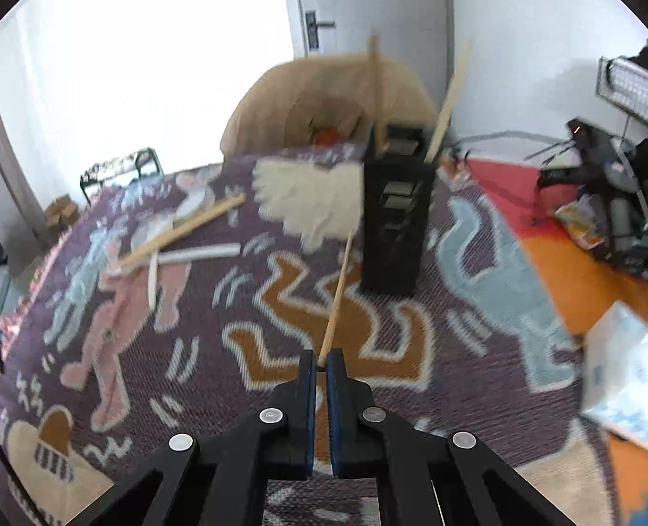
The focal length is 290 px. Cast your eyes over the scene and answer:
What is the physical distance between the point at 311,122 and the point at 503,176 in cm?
44.4

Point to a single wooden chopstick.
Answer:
(335, 311)

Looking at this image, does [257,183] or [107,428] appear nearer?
[107,428]

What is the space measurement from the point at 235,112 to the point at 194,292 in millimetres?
588

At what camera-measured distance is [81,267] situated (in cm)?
31.8

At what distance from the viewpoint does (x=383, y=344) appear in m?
0.208

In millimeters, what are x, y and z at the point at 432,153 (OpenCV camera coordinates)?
(63, -64, 153)

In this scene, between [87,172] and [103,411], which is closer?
[103,411]

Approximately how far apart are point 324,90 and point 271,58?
1.045 meters

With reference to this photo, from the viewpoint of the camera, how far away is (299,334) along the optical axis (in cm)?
22.0

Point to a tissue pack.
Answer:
(630, 375)

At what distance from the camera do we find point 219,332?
0.743 ft

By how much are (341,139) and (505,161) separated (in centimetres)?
36.8

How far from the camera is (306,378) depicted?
0.095m

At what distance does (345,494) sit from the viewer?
0.428 ft

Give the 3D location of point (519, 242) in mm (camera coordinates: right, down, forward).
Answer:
(216, -27, 269)

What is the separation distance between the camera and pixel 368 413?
0.240 ft

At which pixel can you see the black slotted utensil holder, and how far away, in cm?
(396, 224), 19.1 cm

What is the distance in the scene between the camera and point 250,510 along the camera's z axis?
0.130ft

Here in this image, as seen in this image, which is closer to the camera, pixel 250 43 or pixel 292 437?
pixel 292 437
